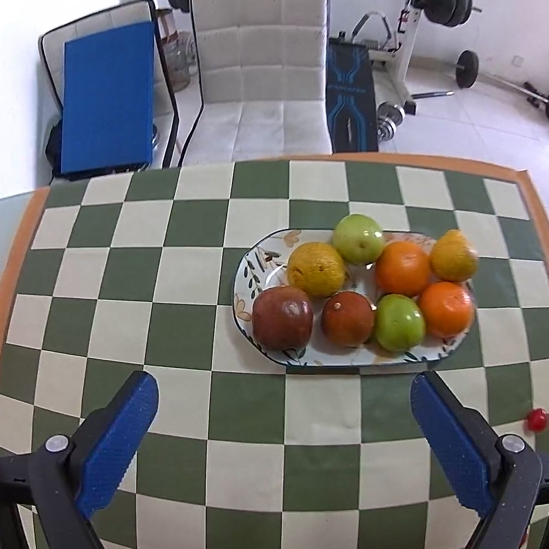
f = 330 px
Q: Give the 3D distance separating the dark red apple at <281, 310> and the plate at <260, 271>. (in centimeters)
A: Just about 9 centimeters.
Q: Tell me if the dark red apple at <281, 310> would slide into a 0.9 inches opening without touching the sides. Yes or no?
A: No.
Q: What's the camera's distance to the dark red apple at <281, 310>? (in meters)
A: 0.30 meters, roughly.
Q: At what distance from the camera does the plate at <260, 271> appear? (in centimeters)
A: The depth is 38 centimeters.
